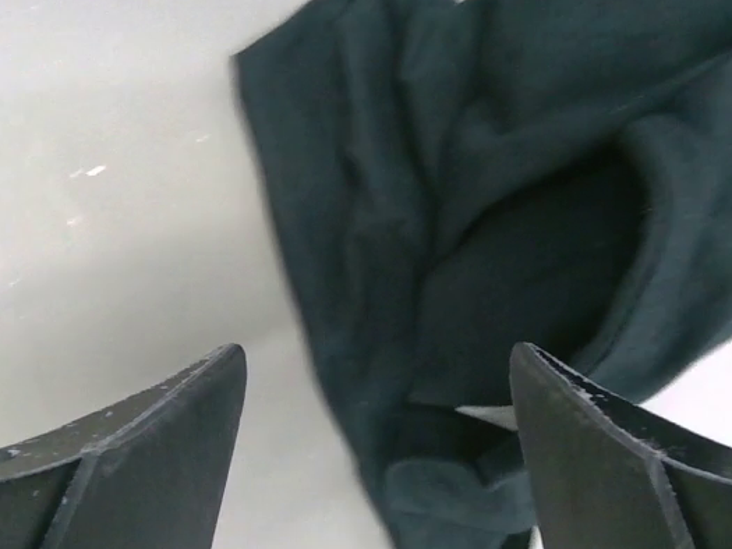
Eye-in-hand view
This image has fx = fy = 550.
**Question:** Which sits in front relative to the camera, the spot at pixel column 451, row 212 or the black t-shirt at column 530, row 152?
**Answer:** It looks like the black t-shirt at column 530, row 152 is nearer.

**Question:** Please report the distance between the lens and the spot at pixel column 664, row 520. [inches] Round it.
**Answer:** I'd say 3 inches.

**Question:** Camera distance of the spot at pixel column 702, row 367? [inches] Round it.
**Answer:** I'd estimate 18 inches.

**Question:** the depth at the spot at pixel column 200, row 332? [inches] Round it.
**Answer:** It's roughly 9 inches from the lens.

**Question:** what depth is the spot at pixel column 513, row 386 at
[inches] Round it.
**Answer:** Close to 6 inches.

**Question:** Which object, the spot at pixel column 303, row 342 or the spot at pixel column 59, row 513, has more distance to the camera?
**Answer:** Probably the spot at pixel column 303, row 342.

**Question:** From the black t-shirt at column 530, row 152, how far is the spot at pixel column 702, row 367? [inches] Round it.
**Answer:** They're about 14 inches apart.

